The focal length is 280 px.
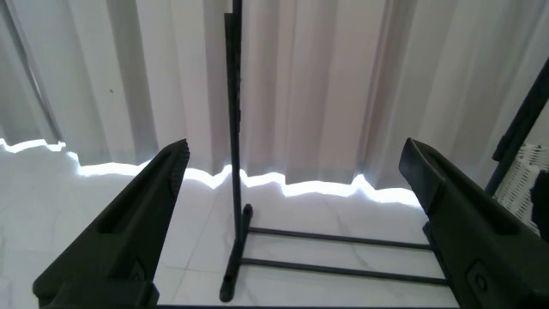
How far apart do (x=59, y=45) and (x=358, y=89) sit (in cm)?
117.8

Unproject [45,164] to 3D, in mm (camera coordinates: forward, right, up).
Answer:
(1301, -1071, -41)

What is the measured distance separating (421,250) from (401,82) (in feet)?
2.036

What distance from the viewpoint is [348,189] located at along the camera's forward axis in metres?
1.274

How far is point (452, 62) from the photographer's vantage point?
1.001 metres

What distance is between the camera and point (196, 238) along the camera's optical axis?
3.302 feet

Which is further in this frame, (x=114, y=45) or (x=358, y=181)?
(x=358, y=181)

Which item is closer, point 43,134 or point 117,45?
point 117,45

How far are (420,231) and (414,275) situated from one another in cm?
23.0

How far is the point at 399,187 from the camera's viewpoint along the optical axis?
1254 mm

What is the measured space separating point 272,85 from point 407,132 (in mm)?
585

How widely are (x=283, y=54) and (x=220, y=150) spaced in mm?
501

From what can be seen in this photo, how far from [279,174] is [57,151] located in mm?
1119

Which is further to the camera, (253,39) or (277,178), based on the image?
(277,178)

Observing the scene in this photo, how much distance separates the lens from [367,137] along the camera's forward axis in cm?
120.0

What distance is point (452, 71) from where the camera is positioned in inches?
39.86

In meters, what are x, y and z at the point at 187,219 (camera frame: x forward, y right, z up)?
(1.078, -0.329, -0.246)

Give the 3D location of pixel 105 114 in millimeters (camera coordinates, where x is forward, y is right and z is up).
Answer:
(1192, -720, 176)

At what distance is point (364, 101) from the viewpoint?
1.105m

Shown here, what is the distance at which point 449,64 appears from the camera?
1.005 metres

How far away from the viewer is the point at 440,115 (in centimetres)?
108.8
